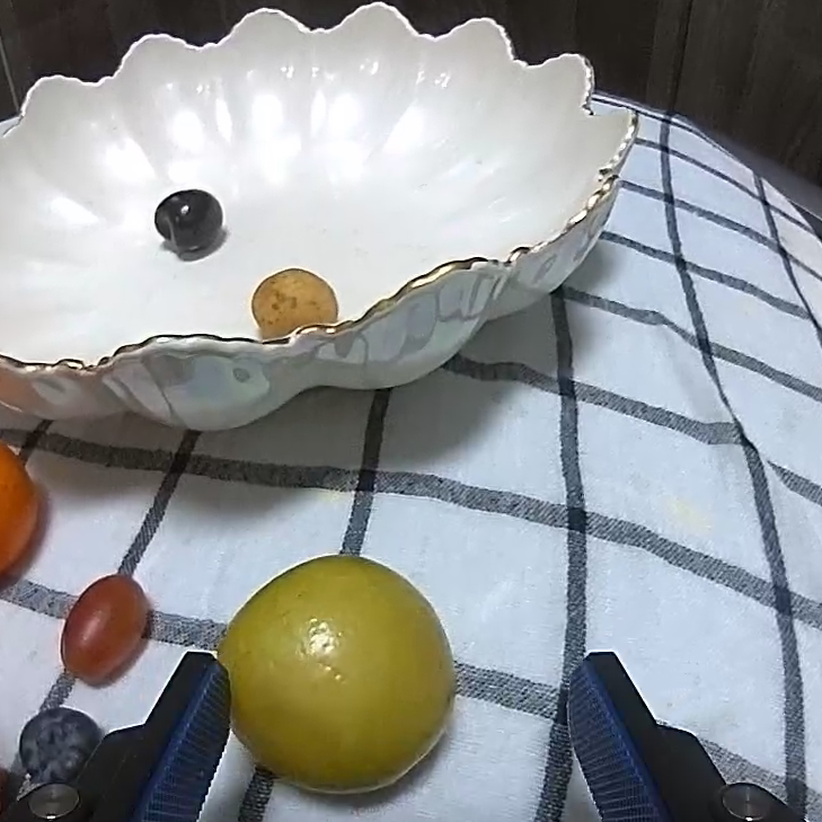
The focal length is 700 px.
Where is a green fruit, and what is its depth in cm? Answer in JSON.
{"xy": [335, 659], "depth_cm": 11.9}
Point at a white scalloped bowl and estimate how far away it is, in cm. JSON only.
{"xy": [442, 176], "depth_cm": 29.0}
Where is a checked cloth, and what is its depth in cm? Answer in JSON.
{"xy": [648, 466], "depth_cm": 19.3}
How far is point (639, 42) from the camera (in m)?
0.467
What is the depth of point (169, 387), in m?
0.149
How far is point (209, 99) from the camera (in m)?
0.313
